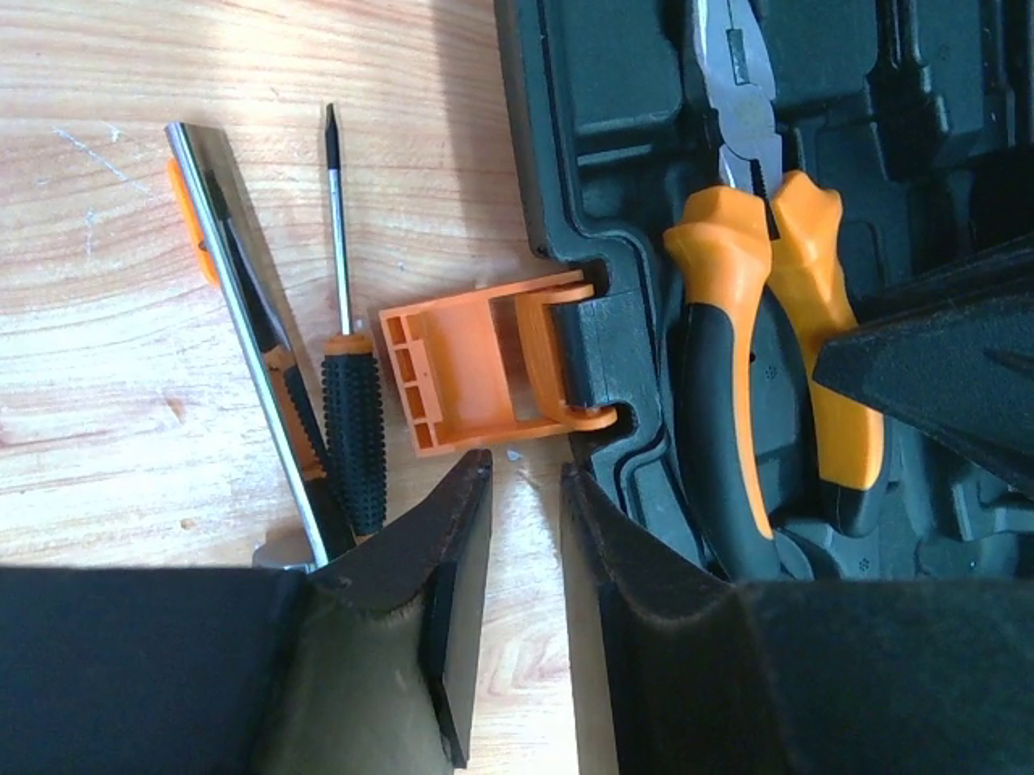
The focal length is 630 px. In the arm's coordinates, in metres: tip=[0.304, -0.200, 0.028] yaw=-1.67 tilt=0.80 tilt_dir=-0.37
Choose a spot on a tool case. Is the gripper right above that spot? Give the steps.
Tool case: at (907, 108)
Going straight down, the gripper lands at: (507, 457)
Gap right in the picture ≈ 0.096 m
Gap up in the picture ≈ 0.091 m
Picture right, in the arm's axes = (cos(yaw), sin(yaw)) = (cos(-1.67), sin(-1.67)) = (-0.099, -0.995)
Picture up, in the arm's axes = (-sin(yaw), cos(yaw)) = (0.995, -0.099)
Move = gap right × picture right + gap up × picture up = 0.096 × (-0.099, -0.995) + 0.091 × (0.995, -0.099) = (0.081, -0.105) m
New position = tip + move = (0.304, -0.200) + (0.081, -0.105) = (0.385, -0.305) m
Length of the move = √(0.081² + (-0.105)²) = 0.133 m
Lined up (within 0.02 m)? 0.133 ≥ 0.02, so no
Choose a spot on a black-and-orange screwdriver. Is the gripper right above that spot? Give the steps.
Black-and-orange screwdriver: at (353, 412)
Going straight down, the gripper lands at: (507, 457)
Gap right in the picture ≈ -0.040 m
Gap up in the picture ≈ 0.014 m
Picture right, in the arm's axes = (cos(yaw), sin(yaw)) = (cos(-1.67), sin(-1.67)) = (-0.099, -0.995)
Picture up, in the arm's axes = (-sin(yaw), cos(yaw)) = (0.995, -0.099)
Move = gap right × picture right + gap up × picture up = -0.040 × (-0.099, -0.995) + 0.014 × (0.995, -0.099) = (0.018, 0.038) m
New position = tip + move = (0.304, -0.200) + (0.018, 0.038) = (0.322, -0.162) m
Length of the move = √(0.018² + 0.038²) = 0.042 m
Lined up (within 0.02 m)? 0.042 ≥ 0.02, so no
